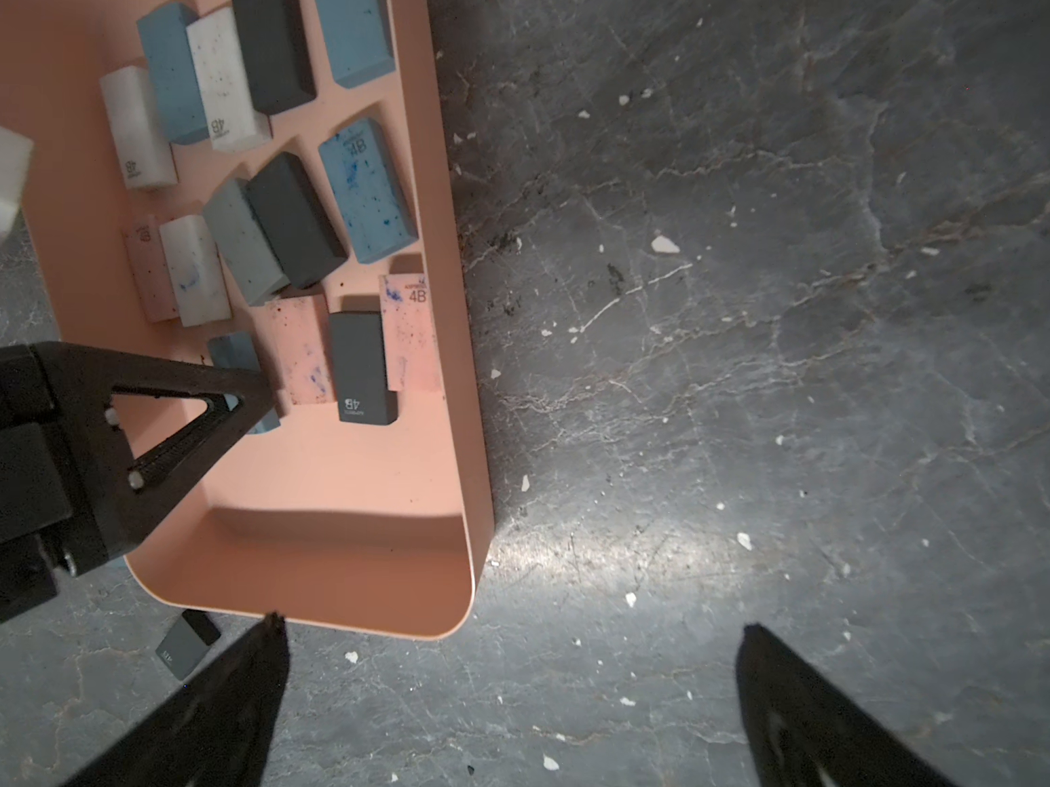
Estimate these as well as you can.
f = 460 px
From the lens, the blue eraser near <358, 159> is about 7 inches away.
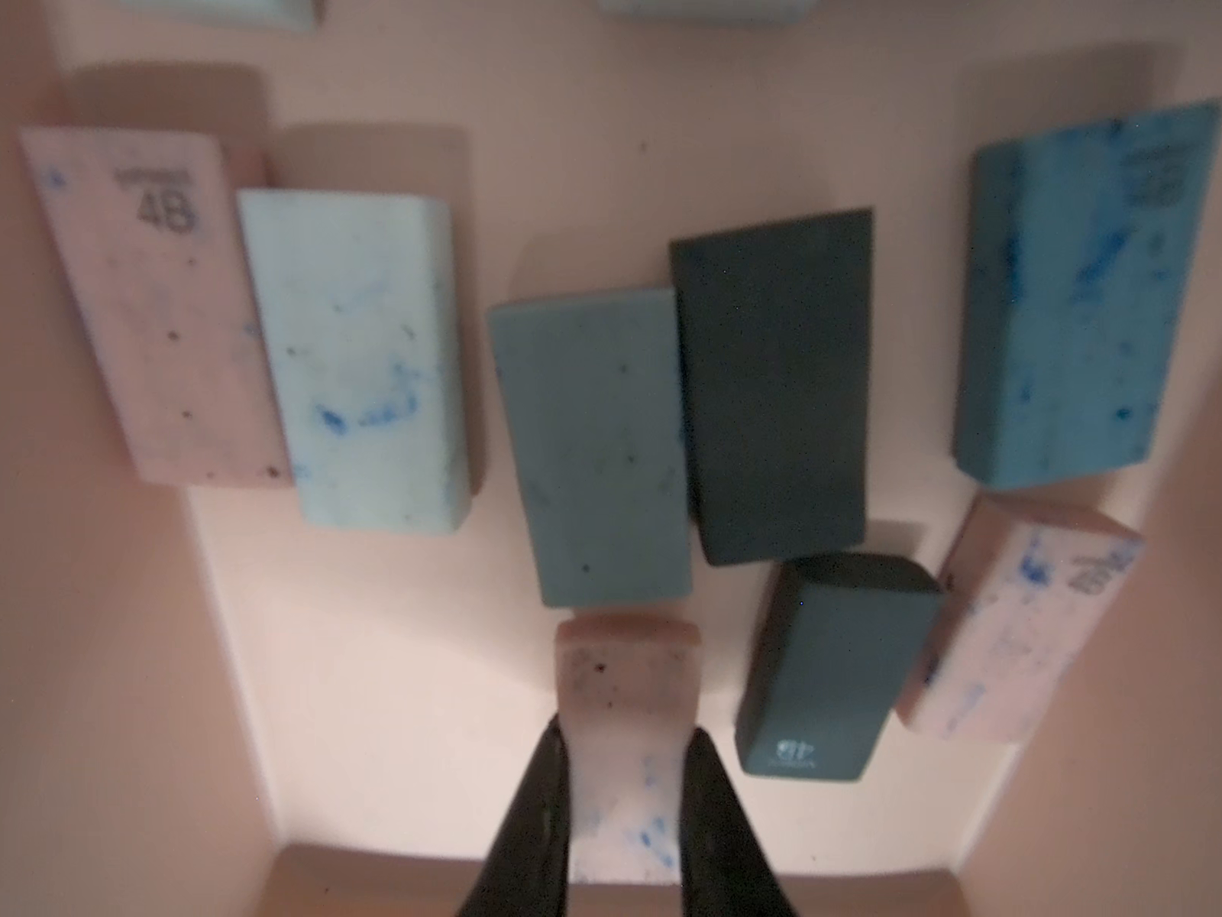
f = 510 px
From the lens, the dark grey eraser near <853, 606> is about 3 inches away.
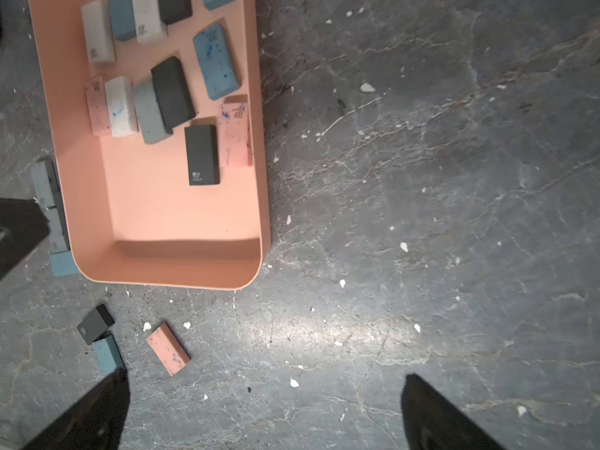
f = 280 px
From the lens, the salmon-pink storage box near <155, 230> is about 11 inches away.
